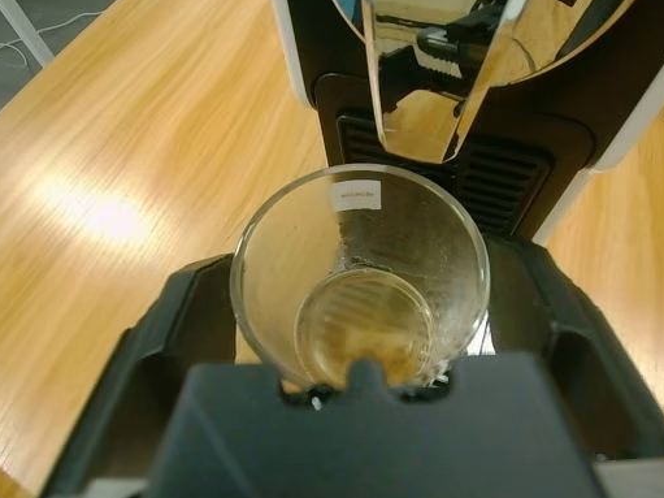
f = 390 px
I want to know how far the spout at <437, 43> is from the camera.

7.1 centimeters

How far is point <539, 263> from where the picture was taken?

9.3 centimeters

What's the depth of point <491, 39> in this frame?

6.7 centimeters

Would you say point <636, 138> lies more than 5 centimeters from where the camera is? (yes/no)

yes

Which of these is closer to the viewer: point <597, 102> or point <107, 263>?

point <597, 102>

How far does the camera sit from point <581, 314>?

7.6 centimeters

